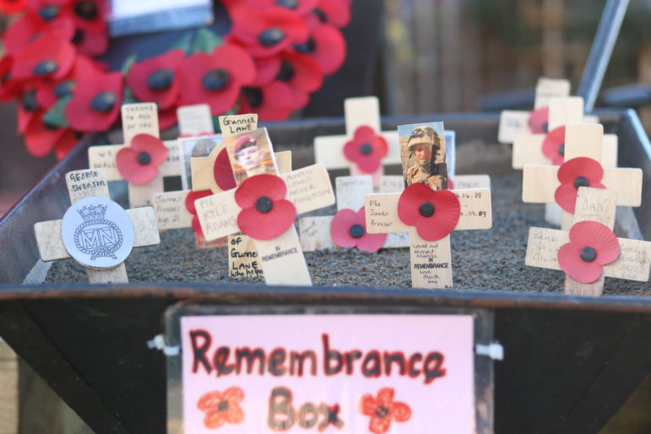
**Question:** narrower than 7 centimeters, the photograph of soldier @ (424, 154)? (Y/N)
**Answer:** Y

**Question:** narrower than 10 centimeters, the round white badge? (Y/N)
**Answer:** Y

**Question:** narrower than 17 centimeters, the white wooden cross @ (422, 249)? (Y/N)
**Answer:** Y

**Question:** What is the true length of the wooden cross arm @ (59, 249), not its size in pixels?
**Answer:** 8.2 centimeters or so.

